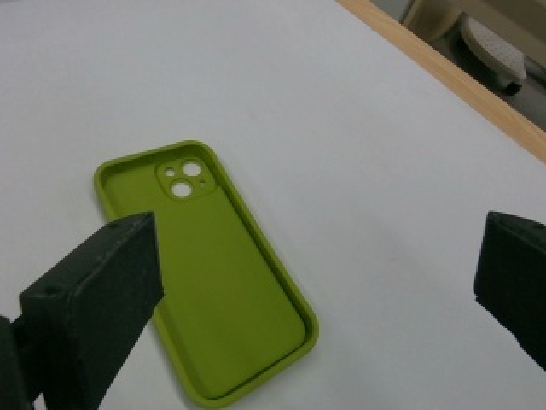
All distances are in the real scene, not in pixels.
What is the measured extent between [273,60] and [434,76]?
20.8cm

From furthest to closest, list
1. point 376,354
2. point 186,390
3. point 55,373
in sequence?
point 376,354 > point 186,390 > point 55,373

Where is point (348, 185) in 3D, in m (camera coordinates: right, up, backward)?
(0.058, 0.015, -0.282)

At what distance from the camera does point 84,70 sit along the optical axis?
284mm

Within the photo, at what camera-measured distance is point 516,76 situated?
161.1cm

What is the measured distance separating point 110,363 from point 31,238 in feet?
0.551

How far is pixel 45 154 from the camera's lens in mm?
236

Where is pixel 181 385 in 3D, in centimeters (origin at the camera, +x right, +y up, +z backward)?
(-4.5, -8.8, -18.2)

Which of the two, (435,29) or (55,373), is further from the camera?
(435,29)

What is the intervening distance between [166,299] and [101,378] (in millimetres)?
136

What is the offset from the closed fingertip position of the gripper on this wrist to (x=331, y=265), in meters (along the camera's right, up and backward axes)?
(0.026, -0.031, -0.127)

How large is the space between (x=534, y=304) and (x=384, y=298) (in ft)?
0.536

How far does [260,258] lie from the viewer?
0.227 metres

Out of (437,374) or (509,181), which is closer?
(437,374)

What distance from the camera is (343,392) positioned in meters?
0.198

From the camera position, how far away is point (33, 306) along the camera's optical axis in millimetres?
62

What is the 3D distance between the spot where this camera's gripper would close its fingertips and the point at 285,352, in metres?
0.113

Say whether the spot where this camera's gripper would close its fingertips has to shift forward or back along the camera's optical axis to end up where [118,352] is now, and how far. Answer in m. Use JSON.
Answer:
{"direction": "back", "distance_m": 0.036}

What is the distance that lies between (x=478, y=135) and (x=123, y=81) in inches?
12.82

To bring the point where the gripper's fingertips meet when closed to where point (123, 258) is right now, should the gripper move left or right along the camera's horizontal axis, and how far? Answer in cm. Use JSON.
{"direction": "left", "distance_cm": 4.4}

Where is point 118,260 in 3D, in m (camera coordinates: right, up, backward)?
(-0.032, -0.011, -0.077)

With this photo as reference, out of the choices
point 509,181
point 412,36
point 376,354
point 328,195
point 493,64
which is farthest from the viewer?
point 493,64

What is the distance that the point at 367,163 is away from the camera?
30.0cm

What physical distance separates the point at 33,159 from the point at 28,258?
0.068 meters

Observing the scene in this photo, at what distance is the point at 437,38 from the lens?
180.9cm

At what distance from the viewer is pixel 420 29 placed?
5.147 feet

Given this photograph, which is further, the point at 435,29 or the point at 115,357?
the point at 435,29
